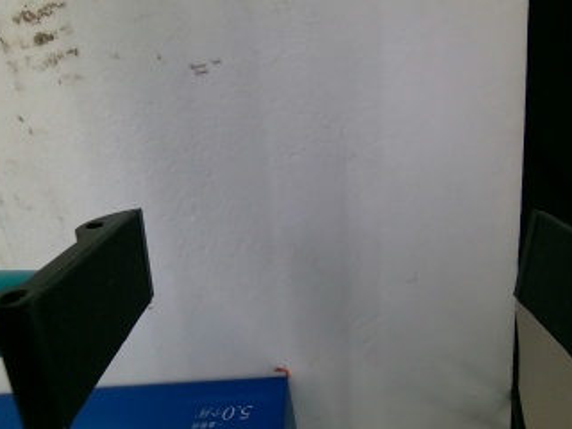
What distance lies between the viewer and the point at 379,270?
8.98 inches

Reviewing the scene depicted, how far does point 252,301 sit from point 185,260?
48mm

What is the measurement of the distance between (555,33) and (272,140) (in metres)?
0.218

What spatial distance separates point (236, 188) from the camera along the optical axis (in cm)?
21.8

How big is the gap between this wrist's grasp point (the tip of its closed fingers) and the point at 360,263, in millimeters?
120

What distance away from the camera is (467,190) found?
0.692 feet

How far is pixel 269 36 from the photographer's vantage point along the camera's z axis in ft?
0.637

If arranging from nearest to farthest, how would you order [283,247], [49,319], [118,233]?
[49,319], [118,233], [283,247]

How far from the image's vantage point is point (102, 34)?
199 millimetres

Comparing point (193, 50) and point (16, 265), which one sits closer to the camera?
point (193, 50)

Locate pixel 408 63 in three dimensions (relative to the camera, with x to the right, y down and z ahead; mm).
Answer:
(62, -76, 194)

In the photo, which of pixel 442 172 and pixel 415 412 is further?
pixel 415 412

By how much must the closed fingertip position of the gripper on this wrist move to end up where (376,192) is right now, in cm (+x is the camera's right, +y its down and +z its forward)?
(3.7, -2.0, 10.1)

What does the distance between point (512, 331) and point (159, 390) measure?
22.7cm

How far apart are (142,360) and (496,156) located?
0.249m

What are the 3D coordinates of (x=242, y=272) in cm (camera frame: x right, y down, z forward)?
(-2.6, 3.5, 23.4)

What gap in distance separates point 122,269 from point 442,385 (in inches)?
9.33

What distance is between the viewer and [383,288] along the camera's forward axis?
0.759ft

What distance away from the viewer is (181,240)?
0.230m

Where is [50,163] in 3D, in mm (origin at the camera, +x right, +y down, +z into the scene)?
(-132, -29, 221)

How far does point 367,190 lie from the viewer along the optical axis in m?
0.214

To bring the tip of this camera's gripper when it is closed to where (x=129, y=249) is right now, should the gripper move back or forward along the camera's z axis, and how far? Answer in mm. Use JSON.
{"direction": "back", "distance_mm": 25}

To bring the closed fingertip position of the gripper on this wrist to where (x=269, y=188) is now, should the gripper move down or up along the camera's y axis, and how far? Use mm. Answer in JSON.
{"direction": "up", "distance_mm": 22}

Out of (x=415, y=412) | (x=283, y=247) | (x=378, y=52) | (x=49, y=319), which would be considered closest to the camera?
(x=49, y=319)

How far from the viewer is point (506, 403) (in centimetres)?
25.1

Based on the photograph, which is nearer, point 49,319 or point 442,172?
point 49,319
